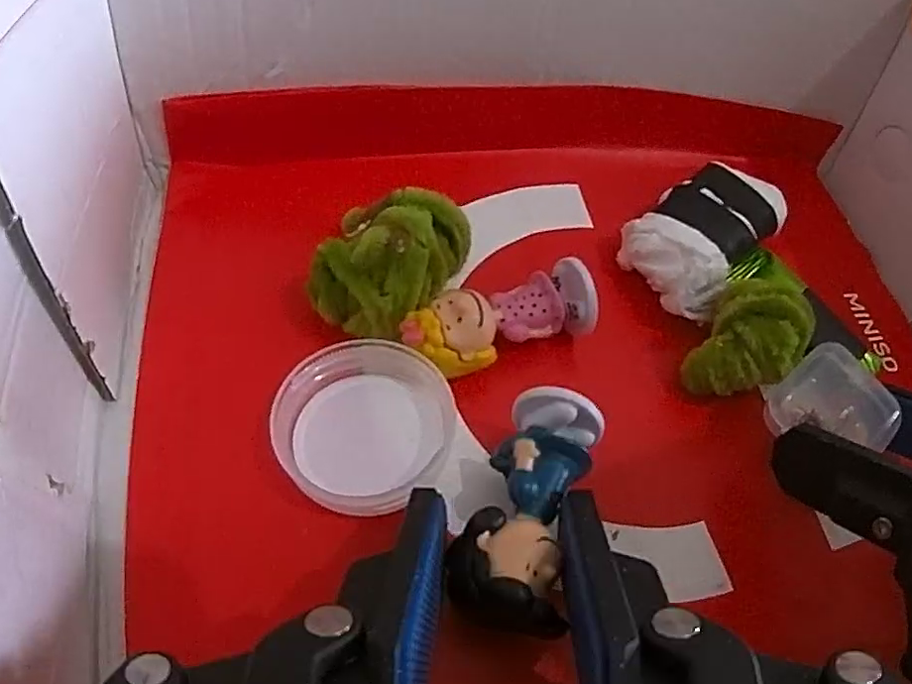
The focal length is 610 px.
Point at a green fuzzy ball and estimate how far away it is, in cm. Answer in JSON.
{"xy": [399, 251], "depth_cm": 13.3}
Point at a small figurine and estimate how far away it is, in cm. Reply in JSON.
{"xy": [503, 564], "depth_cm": 10.3}
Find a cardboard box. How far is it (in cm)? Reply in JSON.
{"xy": [24, 76], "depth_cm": 8.1}
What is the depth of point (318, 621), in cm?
7.7
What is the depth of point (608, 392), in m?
0.155
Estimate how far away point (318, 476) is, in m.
0.127
